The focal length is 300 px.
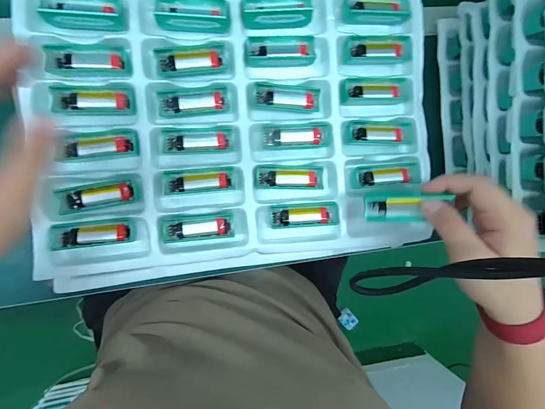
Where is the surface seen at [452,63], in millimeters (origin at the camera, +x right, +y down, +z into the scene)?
(247, -193, 405)

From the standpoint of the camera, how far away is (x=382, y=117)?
38.0 centimetres

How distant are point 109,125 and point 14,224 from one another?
0.497 feet

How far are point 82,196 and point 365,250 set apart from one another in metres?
0.35

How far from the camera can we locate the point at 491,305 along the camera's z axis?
0.25 meters

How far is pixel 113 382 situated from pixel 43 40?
348 mm

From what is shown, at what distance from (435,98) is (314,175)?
222 mm

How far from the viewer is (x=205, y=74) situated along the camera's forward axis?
344 millimetres

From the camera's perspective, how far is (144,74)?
0.33 meters

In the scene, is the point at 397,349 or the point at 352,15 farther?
the point at 397,349

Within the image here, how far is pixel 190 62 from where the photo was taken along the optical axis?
1.111 ft

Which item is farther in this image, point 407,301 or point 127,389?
point 407,301

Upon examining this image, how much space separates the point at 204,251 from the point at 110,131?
6.66 inches

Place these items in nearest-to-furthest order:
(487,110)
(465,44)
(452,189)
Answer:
(452,189)
(487,110)
(465,44)

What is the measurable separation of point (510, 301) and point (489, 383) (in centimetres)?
12.0

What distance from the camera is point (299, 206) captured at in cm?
35.3

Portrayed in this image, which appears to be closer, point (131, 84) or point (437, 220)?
point (437, 220)

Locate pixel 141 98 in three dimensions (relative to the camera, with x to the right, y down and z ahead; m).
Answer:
(-0.146, -0.118, 0.328)

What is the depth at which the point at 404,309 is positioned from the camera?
50.36 inches

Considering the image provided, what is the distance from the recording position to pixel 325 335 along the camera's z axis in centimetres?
33.8

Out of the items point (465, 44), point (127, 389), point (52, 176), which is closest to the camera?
point (127, 389)

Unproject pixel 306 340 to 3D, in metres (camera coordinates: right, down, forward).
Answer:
(0.036, 0.145, 0.314)

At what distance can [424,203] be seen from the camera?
0.28 m
